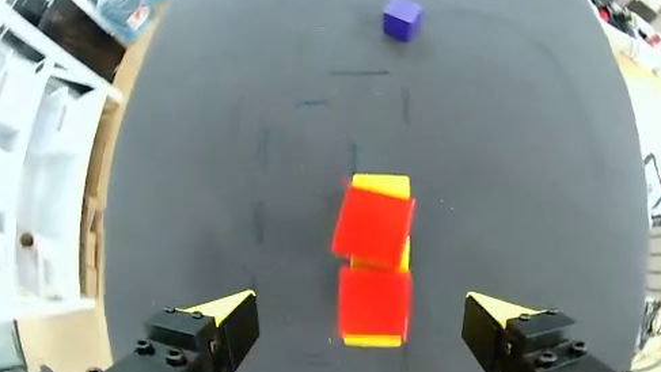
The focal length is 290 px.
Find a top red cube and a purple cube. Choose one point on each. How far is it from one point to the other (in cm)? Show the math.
Top red cube: at (371, 232), depth ≈ 11.6 cm
Purple cube: at (402, 16), depth ≈ 23.5 cm
Difference across the image ≈ 18.8 cm
Depth difference = 23.5 - 11.6 = 11.9 cm
Distance = √(difference across the image² + depth difference²) = √(18.8² + 11.9²) = 22.2 cm
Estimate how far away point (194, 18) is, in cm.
28.7
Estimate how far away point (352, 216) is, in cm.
11.8
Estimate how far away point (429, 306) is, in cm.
22.2
